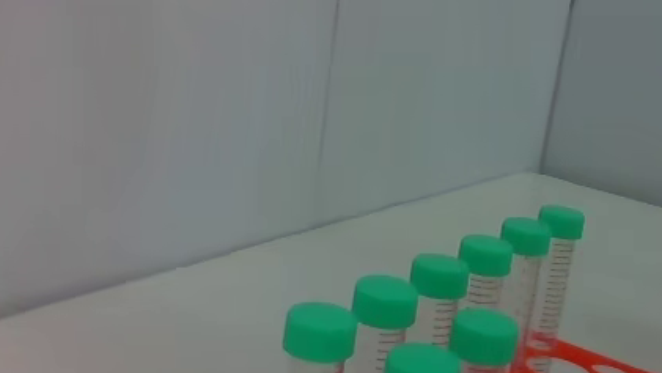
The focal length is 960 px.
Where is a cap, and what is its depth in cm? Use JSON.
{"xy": [318, 336], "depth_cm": 27.7}
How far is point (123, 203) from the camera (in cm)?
56.5
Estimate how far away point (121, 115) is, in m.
0.542
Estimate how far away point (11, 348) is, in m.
0.485
